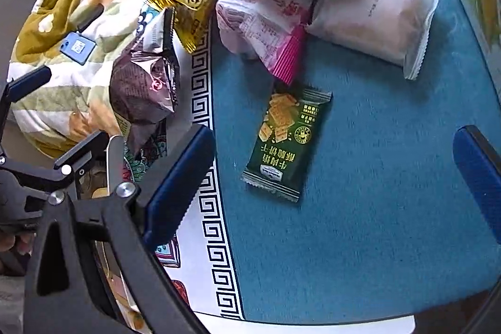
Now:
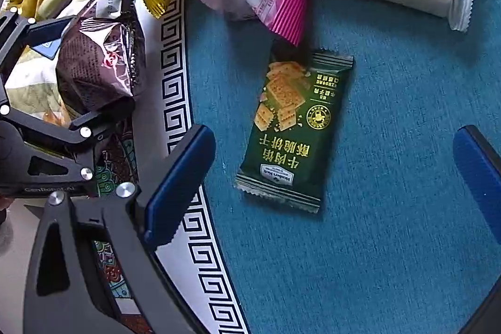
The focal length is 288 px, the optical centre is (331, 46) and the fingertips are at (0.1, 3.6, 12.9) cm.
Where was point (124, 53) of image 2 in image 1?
[166, 80]
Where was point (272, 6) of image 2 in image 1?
[273, 55]
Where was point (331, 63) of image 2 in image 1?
[315, 97]
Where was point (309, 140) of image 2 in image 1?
[295, 150]
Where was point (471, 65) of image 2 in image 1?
[421, 103]
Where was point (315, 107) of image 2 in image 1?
[300, 128]
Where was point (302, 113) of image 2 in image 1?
[292, 131]
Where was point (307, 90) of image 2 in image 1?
[296, 115]
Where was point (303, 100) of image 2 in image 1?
[293, 122]
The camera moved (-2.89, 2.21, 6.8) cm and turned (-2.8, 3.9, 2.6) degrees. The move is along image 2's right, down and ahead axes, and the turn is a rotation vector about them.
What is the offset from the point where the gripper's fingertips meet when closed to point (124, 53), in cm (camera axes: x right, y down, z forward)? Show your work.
Same point in image 1: (166, 80)
Lens distortion: too large to triangulate
Estimated depth: about 14.2 cm
Right of the camera: about -12.6 cm
Down from the camera: about 0.4 cm
From the fingertips = (right, down, depth) - fingertips = (-12.6, 0.4, 14.2) - (0.1, 3.6, 12.9) = (-12.7, -3.2, 1.3) cm
Between the fingers? no
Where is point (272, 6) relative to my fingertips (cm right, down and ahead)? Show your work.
Same point in image 1: (273, 55)
Lens distortion: small
With the camera's turn undone = (273, 55) rotated by (2.8, -3.9, -2.6) degrees = (252, 44)
Shift in y = 44 - 6 = 38 px
Pixels from centre = 44 - 46 = -2 px
Depth = (focal length * move down - pixels from centre * move ahead) / shift = (288 * 2.21 - (-2) * 6.8) / 38 = (636.48 - (-13.6)) / 38 = 650.08 / 38 = 17.1 cm
Right of the camera = (x - centre x) * depth / focal length = (272 - 331) * 17.1 / 288 = -3.5 cm
Down from the camera = (y - centre y) * depth / focal length = (6 - 46) * 17.1 / 288 = -2.4 cm
From the fingertips = (right, down, depth) - fingertips = (-3.5, -2.4, 17.1) - (0.1, 3.6, 12.9) = (-3.6, -6.0, 4.2) cm
Between the fingers? no
